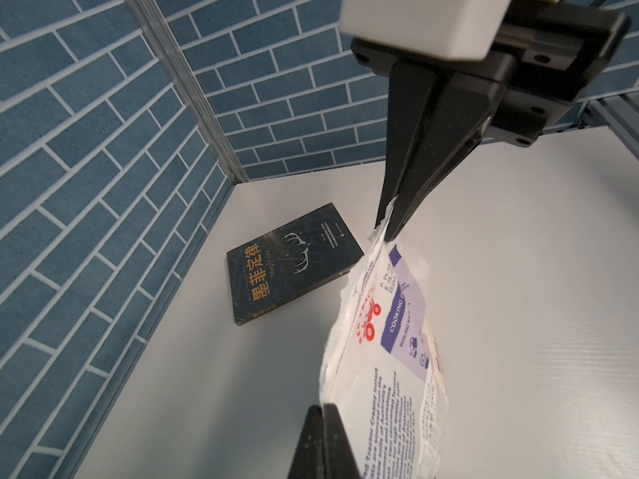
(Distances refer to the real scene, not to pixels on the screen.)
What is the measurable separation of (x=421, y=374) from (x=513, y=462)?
146 mm

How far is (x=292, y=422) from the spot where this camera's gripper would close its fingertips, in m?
0.230

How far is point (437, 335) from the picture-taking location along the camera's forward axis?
29.6 centimetres

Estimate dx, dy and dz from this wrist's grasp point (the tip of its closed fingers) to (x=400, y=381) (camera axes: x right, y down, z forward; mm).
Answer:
(43, 17, 51)

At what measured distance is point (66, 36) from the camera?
369mm

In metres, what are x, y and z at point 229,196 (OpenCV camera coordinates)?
(-0.213, -0.092, 0.642)

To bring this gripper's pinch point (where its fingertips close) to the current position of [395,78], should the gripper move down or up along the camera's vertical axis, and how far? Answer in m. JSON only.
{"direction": "up", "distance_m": 0.126}

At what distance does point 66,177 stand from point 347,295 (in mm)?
417

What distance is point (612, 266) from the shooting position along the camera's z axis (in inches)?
11.61

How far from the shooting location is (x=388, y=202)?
0.471 ft

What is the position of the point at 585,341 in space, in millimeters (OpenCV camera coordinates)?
(262, 94, 255)

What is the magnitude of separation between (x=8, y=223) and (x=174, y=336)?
225mm

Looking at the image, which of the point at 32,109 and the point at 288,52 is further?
the point at 288,52

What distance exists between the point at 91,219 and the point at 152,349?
19.5 cm

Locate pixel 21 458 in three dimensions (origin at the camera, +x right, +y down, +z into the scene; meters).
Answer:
(-0.326, 0.224, 0.282)

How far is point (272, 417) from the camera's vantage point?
28.9 centimetres

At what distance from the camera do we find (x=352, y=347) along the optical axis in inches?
4.41

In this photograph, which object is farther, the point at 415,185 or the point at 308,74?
the point at 308,74

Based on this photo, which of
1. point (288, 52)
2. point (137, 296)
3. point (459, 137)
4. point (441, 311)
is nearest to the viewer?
point (459, 137)

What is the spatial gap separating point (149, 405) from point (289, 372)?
0.198 meters

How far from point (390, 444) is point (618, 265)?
1.157 ft

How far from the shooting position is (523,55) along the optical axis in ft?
0.361

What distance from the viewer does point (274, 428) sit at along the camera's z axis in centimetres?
28.1

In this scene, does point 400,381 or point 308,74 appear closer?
point 400,381

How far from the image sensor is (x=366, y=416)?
111 mm

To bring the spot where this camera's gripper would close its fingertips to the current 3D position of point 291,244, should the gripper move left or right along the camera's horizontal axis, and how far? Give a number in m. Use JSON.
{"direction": "left", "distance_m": 0.048}

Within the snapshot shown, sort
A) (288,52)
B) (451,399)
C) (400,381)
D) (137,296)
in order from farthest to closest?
(288,52), (137,296), (451,399), (400,381)
